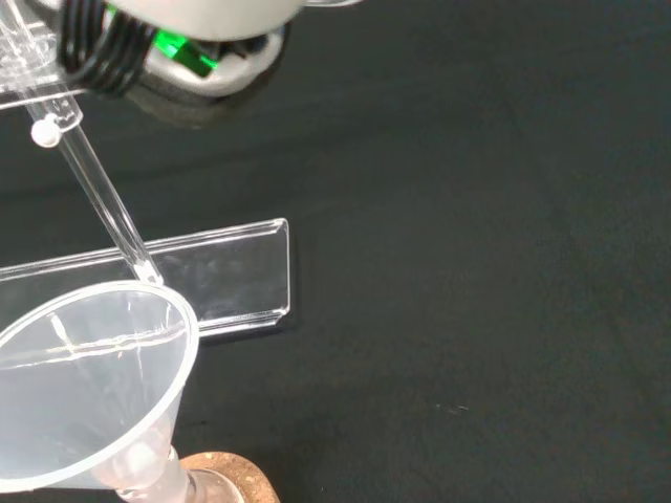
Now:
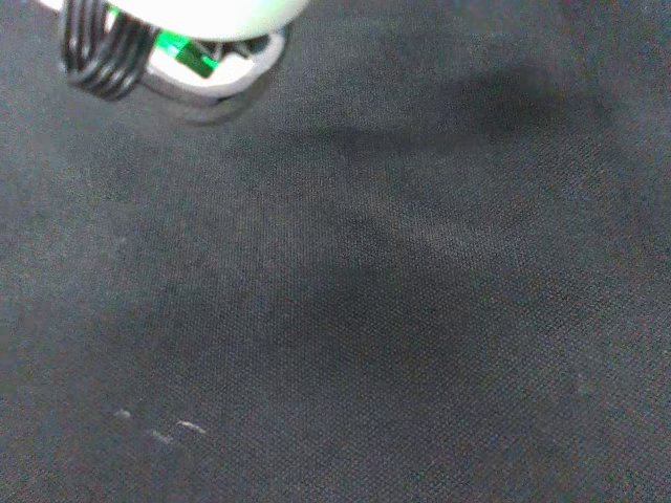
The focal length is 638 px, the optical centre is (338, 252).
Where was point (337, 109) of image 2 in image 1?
[493, 287]
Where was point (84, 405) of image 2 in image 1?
[421, 402]
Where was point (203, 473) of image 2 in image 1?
[475, 420]
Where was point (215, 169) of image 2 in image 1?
[447, 314]
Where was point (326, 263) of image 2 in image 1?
[504, 347]
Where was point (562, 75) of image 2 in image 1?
[587, 271]
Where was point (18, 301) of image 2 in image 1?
[379, 368]
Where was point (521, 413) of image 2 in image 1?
[590, 392]
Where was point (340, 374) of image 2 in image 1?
[519, 385]
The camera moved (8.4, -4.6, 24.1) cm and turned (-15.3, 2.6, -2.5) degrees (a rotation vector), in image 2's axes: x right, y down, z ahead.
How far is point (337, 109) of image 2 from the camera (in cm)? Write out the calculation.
In image 1: (493, 287)
Lens distortion: small
Corrected for the turn = (493, 287) rotated by (15.3, -2.6, 2.5) degrees = (467, 121)
Disparity in x = 467 - 337 = 130 px
Pixels from centre = 467 - 338 = 129 px
Depth = (focal length * move right - pixels from centre * move ahead) / disparity = (638 * 8.4 - 129 * 24.1) / 130 = (5359.2 - 3108.9) / 130 = 2250.3 / 130 = 17.3 cm
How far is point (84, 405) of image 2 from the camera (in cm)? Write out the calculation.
In image 1: (421, 402)
Lens distortion: small
Corrected for the turn = (421, 402) rotated by (15.3, -2.6, 2.5) degrees = (387, 231)
Disparity in x = 387 - 84 = 303 px
Pixels from centre = 387 - 338 = 49 px
Depth = (focal length * move right - pixels from centre * move ahead) / disparity = (638 * 8.4 - 49 * 24.1) / 303 = (5359.2 - 1180.9) / 303 = 4178.3 / 303 = 13.8 cm
